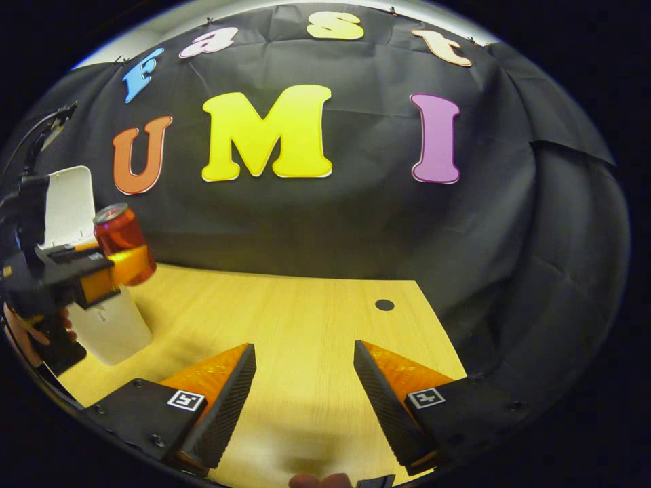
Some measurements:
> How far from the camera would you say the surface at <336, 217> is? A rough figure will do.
That's 22 inches.
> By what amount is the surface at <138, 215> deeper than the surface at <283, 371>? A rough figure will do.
The surface at <138, 215> is farther by 7 inches.
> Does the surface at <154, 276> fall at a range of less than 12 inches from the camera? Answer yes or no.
No
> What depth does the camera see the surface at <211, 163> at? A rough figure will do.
Somewhere near 19 inches.
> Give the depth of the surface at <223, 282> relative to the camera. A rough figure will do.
Depth: 24 inches.
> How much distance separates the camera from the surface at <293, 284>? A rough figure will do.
Estimated at 25 inches.
